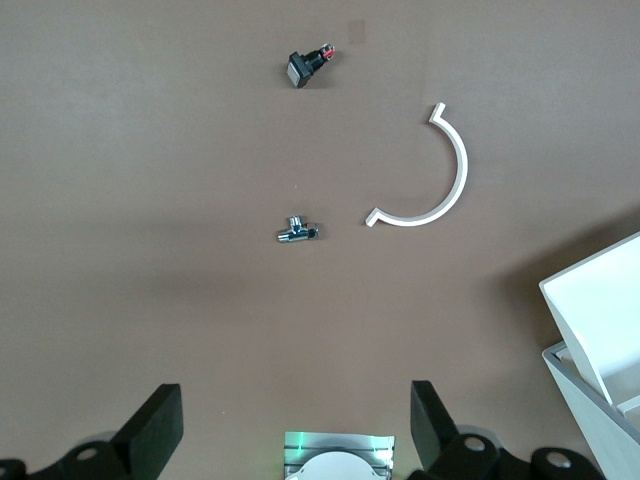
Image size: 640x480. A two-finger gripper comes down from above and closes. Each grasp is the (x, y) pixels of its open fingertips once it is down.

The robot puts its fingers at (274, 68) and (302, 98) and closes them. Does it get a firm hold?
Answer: No

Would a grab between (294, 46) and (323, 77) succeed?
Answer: Yes

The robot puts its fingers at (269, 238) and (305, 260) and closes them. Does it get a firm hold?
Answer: No

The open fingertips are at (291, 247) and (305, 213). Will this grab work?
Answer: Yes

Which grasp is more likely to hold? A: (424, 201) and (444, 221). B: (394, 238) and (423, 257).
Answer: A

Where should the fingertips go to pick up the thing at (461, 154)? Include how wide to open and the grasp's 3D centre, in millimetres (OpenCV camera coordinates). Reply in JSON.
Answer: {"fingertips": [[441, 189], [460, 200]], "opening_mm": 32, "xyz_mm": [185, -72, 561]}

